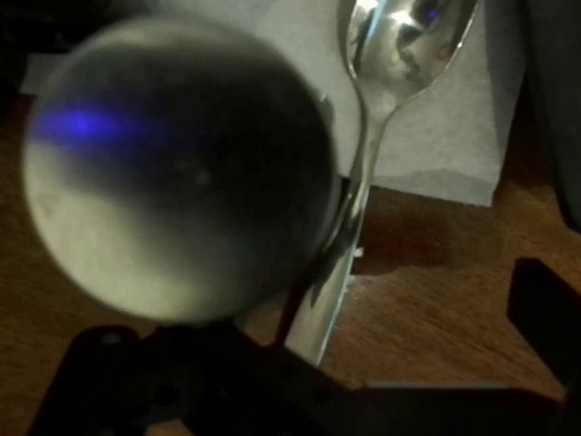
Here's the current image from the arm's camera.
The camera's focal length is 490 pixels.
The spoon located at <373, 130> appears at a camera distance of 0.166 meters.
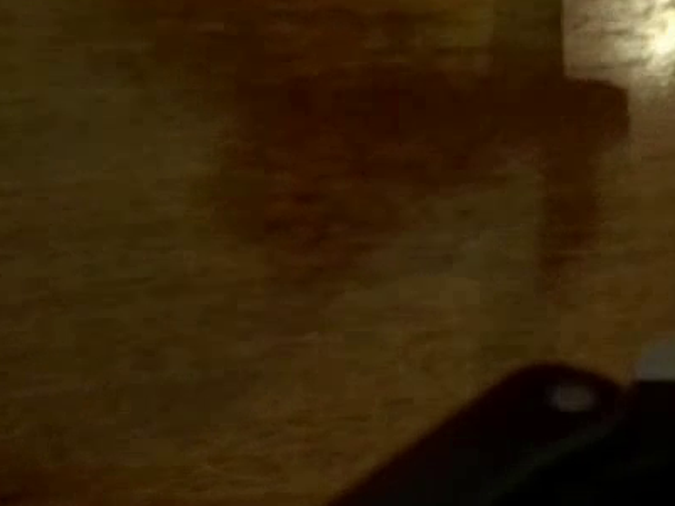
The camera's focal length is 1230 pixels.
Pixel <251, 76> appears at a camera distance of 0.238 meters.
